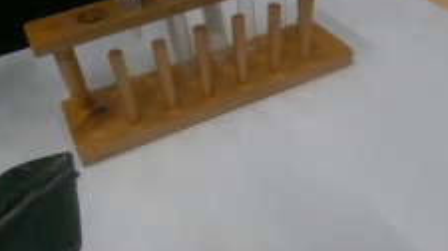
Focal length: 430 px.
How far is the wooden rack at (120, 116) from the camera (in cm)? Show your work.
Physical size ≈ 20.2 cm
Edge pixels: (68, 90), (314, 8)
Apparent size = √((314 − 68)² + (90 − 8)²) = 259 px
Distance = focal length × physical size / apparent size = 430 × 20.2 / 259 = 33.5 cm
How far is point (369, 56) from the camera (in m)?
0.392
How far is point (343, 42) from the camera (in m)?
0.382
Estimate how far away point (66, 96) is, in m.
0.376
